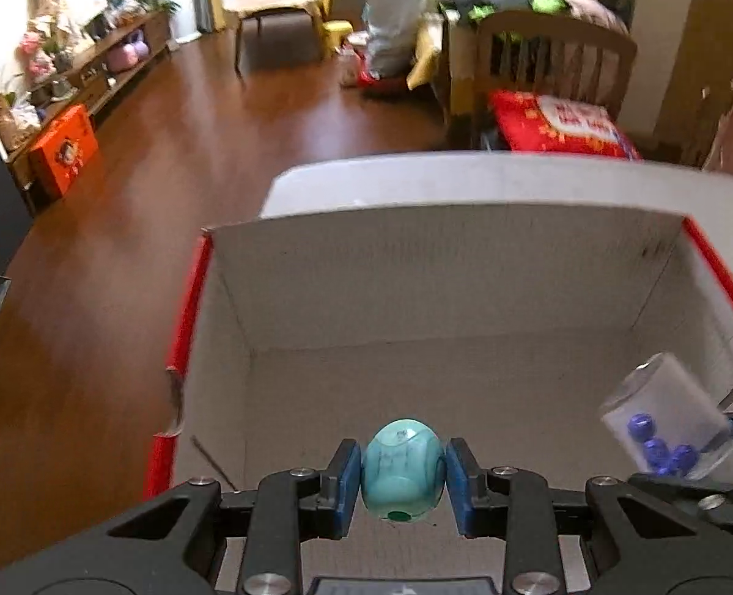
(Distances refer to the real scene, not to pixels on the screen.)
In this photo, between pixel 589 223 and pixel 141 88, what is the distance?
345.7 centimetres

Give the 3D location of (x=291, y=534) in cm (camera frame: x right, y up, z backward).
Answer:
(-1.4, -4.2, -7.3)

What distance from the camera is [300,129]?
207.6cm

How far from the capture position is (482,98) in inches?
43.76

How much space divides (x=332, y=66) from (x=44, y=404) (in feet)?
8.04

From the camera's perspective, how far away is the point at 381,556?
0.675 ft

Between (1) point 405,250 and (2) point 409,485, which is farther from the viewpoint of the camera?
(1) point 405,250

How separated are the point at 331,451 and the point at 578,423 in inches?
5.85

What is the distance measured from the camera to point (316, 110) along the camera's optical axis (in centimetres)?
221.1

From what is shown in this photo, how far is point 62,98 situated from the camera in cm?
199.1

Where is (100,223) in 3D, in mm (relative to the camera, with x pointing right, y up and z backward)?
(-1122, 332, -1689)

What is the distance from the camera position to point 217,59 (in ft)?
9.88

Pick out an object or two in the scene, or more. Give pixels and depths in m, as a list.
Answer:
- open white cardboard box [443,277]: 0.256 m
- wooden chair [554,62]: 1.429 m
- turquoise egg-shaped toy [402,474]: 0.130 m
- wooden floor [224,136]: 2.090 m
- jar [672,422]: 0.132 m

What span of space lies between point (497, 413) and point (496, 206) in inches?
4.75

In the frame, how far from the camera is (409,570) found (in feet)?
0.65

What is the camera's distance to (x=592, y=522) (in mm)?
79

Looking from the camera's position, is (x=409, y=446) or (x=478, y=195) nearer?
(x=409, y=446)

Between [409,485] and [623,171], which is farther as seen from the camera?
[623,171]
